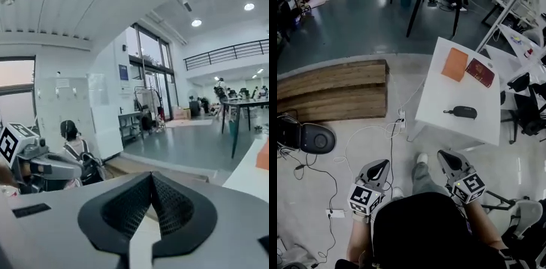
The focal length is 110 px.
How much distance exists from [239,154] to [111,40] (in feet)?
10.330

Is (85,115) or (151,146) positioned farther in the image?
(151,146)

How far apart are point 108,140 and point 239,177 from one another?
2.165 meters

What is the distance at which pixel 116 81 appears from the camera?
2.815 metres

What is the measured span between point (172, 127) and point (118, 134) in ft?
6.948

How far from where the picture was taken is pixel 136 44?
360.3cm

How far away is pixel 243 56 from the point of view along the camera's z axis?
10.244 ft

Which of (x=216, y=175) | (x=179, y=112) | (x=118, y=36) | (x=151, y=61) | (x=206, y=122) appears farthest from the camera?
(x=179, y=112)

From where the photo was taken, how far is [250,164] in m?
0.410

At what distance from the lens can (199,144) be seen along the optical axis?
197.5 cm

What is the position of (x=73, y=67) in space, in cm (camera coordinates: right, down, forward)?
(-134.0, -132.6, 204.7)

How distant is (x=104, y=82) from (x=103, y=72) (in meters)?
0.384

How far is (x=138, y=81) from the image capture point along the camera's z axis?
12.005 ft

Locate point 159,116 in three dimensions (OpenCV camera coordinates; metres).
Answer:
(0.867, -0.605, 3.840)

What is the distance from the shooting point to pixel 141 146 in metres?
2.646

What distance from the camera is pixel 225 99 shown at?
294.2 centimetres

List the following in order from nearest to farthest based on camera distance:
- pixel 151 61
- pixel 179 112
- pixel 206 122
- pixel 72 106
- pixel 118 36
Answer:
pixel 72 106, pixel 118 36, pixel 206 122, pixel 151 61, pixel 179 112

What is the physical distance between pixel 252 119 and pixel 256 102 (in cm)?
250.2

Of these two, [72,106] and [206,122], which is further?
[206,122]

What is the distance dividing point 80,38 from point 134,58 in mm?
2081

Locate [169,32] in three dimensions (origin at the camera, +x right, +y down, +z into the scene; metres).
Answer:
(1.598, -5.109, 4.145)

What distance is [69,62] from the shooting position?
1.972 meters
